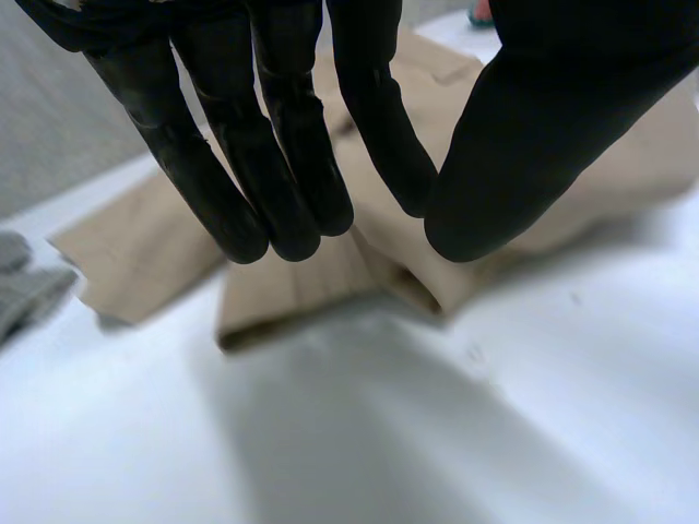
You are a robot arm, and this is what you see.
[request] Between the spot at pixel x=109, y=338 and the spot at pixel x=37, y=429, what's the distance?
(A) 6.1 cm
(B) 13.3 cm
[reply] (A) 6.1 cm
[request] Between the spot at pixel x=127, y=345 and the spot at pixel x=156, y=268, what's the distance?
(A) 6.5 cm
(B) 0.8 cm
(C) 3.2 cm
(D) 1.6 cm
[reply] (A) 6.5 cm
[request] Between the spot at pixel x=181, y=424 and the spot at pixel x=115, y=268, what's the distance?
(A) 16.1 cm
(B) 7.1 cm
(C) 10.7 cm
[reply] (A) 16.1 cm
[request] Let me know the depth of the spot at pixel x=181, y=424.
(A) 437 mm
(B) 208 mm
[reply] (B) 208 mm
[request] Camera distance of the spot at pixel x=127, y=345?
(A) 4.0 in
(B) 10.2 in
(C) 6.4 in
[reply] (B) 10.2 in
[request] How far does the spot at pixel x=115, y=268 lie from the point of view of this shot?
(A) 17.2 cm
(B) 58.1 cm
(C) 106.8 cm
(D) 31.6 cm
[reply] (D) 31.6 cm
